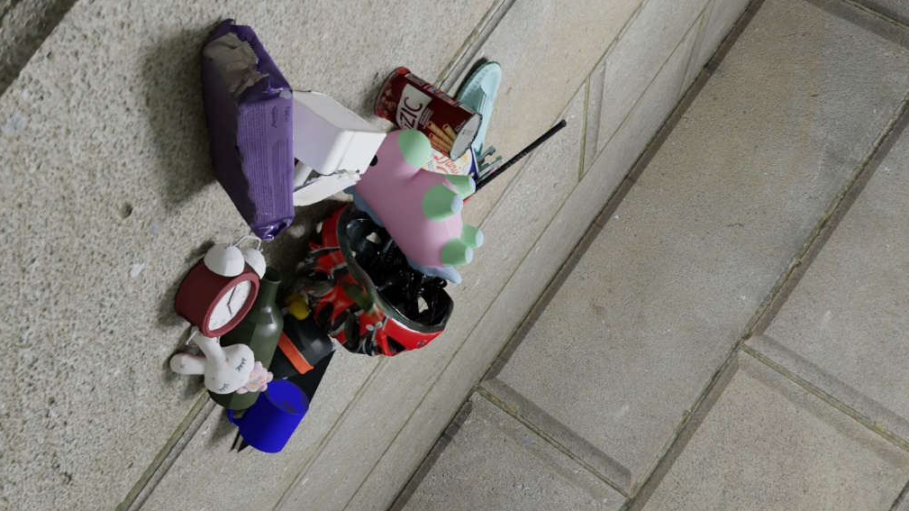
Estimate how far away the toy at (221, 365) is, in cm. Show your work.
Edge pixels: (171, 357), (267, 387)
True size ≈ 12.3 cm
Apparent size = √((267 − 171)² + (387 − 357)²) = 101 px
Focal length ≈ 830 px
Distance from the camera = focal length × true size / apparent size = 830 × 12.3 / 101 = 101.1 cm
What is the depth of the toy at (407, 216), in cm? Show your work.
Edge pixels: (377, 148), (481, 244)
True size ≈ 17.7 cm
Apparent size = √((481 − 377)² + (244 − 148)²) = 142 px
Distance from the camera = focal length × true size / apparent size = 830 × 17.7 / 142 = 103.5 cm
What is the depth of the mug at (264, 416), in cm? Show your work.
Edge pixels: (241, 440), (306, 394)
True size ≈ 12.0 cm
Apparent size = √((306 − 241)² + (440 − 394)²) = 80 px
Distance from the camera = focal length × true size / apparent size = 830 × 12.0 / 80 = 124.5 cm
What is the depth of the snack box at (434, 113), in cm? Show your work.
Edge pixels: (382, 85), (473, 140)
True size ≈ 13.6 cm
Apparent size = √((473 − 382)² + (140 − 85)²) = 106 px
Distance from the camera = focal length × true size / apparent size = 830 × 13.6 / 106 = 106.5 cm
